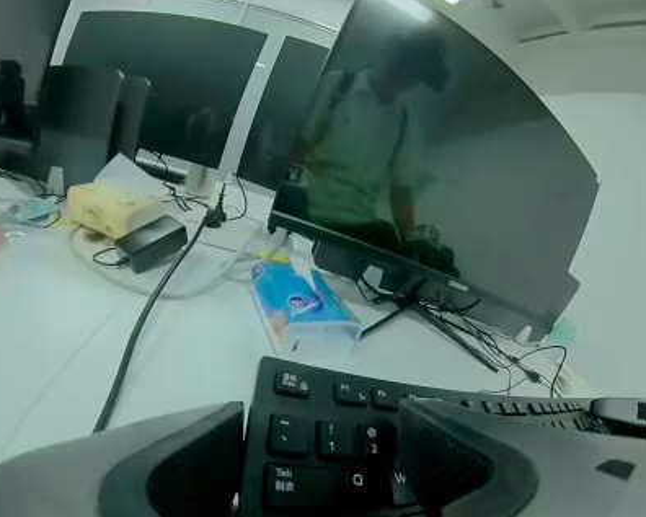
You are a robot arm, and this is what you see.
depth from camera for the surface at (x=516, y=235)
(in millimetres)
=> 354 millimetres.
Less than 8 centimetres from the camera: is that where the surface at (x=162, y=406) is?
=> No.
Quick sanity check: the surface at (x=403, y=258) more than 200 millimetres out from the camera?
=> Yes.
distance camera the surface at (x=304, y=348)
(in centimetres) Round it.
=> 24 centimetres.
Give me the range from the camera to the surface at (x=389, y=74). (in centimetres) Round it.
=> 26 centimetres.
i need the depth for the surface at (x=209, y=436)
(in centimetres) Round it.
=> 6 centimetres.
